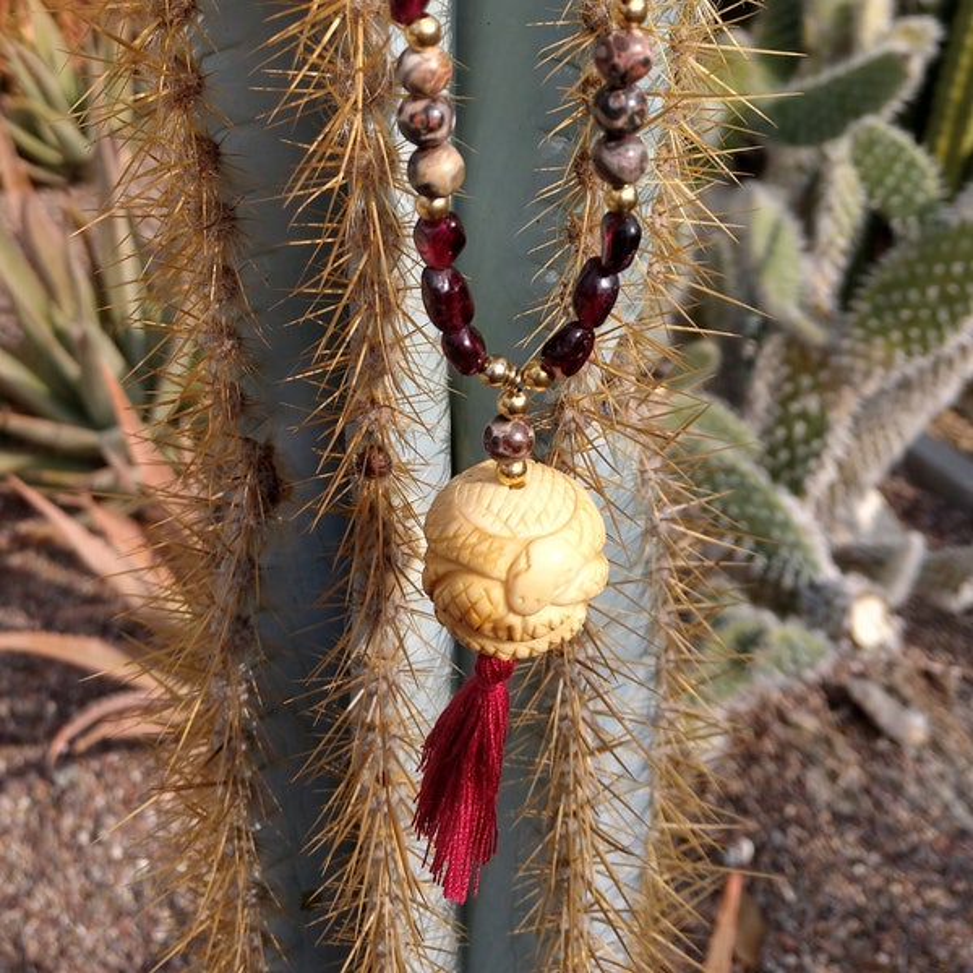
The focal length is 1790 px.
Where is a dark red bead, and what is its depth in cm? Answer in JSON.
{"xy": [594, 294], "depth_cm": 28.9}
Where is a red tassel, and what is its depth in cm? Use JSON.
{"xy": [466, 779], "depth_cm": 31.1}
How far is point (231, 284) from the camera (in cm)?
32.4
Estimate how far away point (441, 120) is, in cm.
27.2
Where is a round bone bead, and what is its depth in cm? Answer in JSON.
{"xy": [513, 560], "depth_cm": 28.6}
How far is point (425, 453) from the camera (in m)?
0.340
